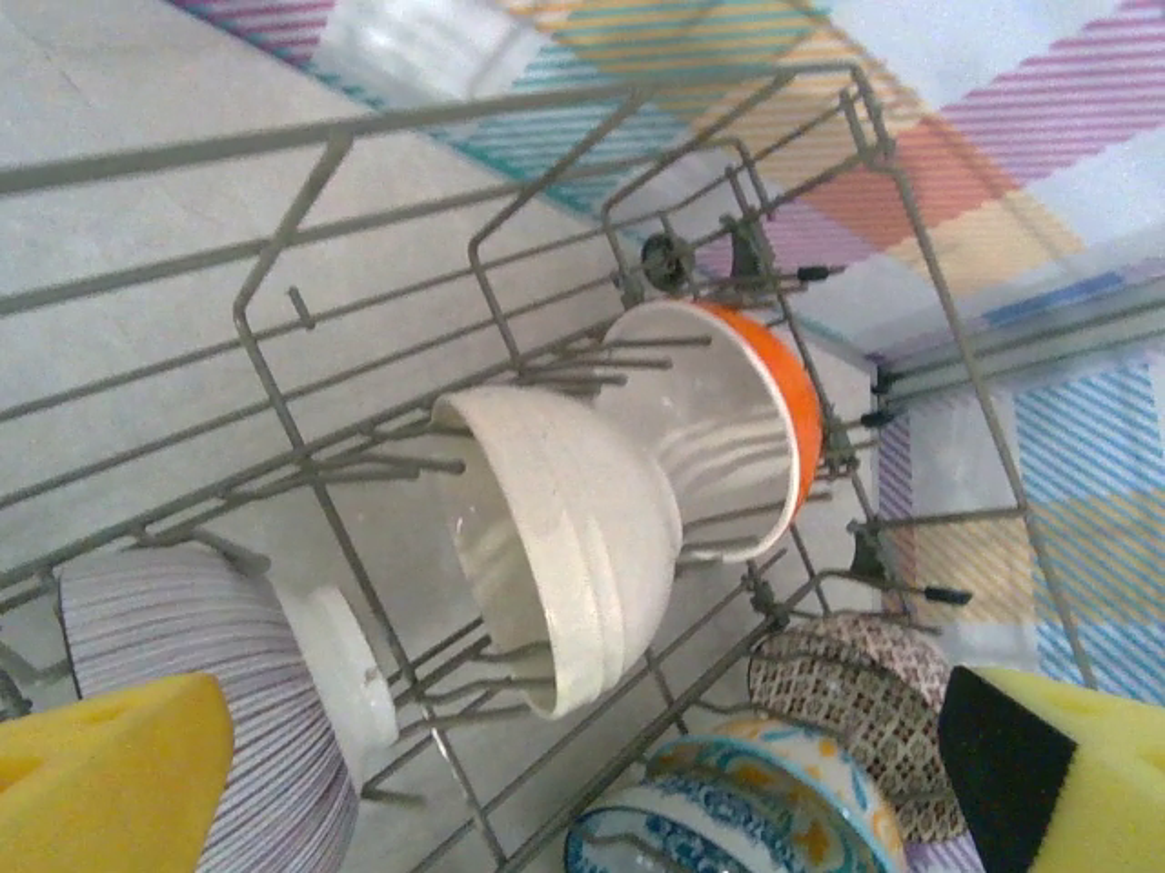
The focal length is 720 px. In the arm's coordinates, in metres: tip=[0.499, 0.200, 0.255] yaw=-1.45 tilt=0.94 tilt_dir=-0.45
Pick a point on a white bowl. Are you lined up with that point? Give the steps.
White bowl: pixel (559, 510)
Spot straight below the gripper: (327, 683)
Offset right in the picture ~ 0.055 m
Offset up in the picture ~ 0.047 m
Picture right, in the arm's axes = (cos(yaw), sin(yaw)) = (cos(-1.45), sin(-1.45)) = (0.121, -0.993)
Picture up, in the arm's axes = (-sin(yaw), cos(yaw)) = (0.993, 0.121)
Move = offset right * picture right + offset up * picture up = 0.055 * (0.121, -0.993) + 0.047 * (0.993, 0.121) = (0.053, -0.049) m
New position = tip + move = (0.499, 0.200) + (0.053, -0.049) = (0.552, 0.151) m
Length of the move = sqrt(0.053**2 + (-0.049)**2) = 0.072 m
Lined up (within 0.02 m)? 0.072 >= 0.02, so no
